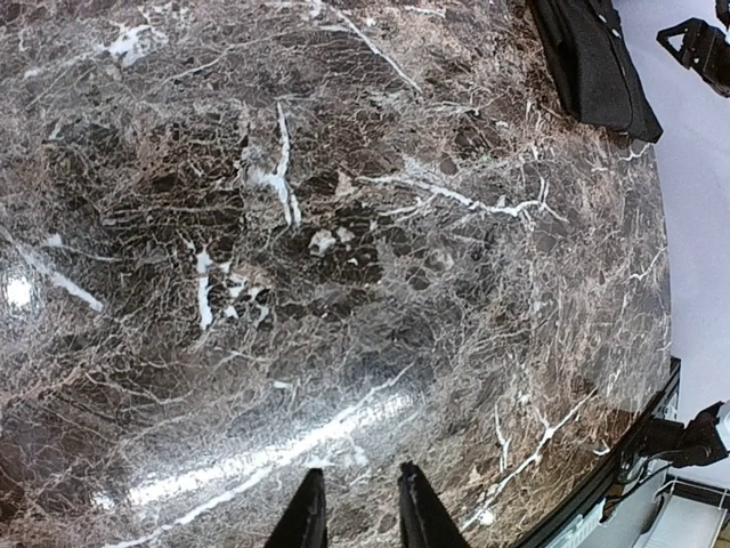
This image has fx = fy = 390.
Operator: Tell me how far into the scene the spot at (470, 327) sits, measured from the camera. In cm, please. Just the number.
Robot: 27.2
Operator: closer to camera: the spot at (326, 50) or the spot at (452, 67)?
Robot: spot at (326, 50)
Operator: In terms of distance to the camera, which is greater: the spot at (510, 489) or the spot at (251, 113)?
Robot: spot at (510, 489)
Operator: Checking: how far is the spot at (179, 445) from my camera right now, in cm? Just the number.
Robot: 17.8
Operator: Give the depth of the spot at (266, 469) relative to the camera. In cm, please. Just the number.
Robot: 20.0
